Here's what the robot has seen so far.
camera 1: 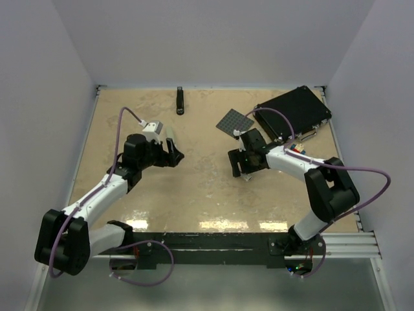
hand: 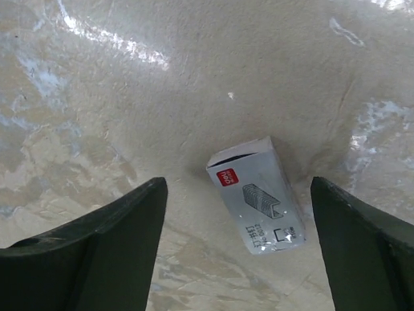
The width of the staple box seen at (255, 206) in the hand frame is 0.03m.
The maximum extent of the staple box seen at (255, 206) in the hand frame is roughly 0.06m.
